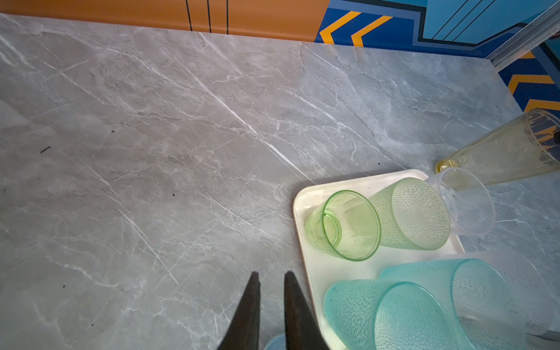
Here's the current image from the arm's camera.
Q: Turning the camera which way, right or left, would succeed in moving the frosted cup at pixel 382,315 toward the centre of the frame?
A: Right
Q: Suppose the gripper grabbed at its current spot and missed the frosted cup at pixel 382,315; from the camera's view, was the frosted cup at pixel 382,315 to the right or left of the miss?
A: Right
